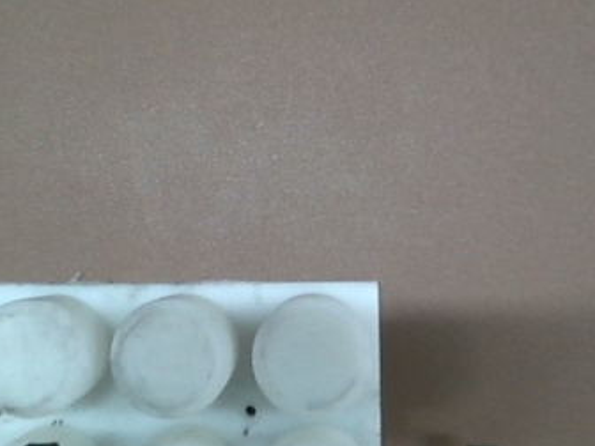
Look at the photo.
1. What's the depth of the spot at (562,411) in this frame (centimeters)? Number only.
16.8
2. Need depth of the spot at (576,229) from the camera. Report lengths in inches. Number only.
6.7
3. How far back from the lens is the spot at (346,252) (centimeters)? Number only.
17.3
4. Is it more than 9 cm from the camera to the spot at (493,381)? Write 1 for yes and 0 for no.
1
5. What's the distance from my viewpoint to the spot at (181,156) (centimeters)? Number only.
17.6
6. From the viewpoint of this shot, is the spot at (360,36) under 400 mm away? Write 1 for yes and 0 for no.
1
